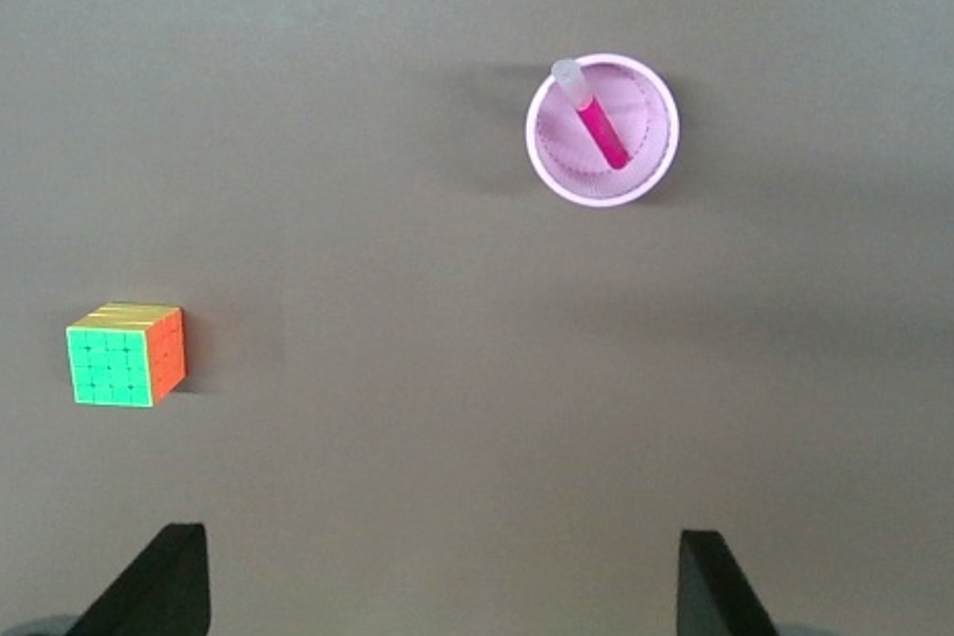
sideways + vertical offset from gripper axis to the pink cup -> Right 0.079m and up 0.123m
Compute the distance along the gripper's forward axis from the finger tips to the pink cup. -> 0.359m
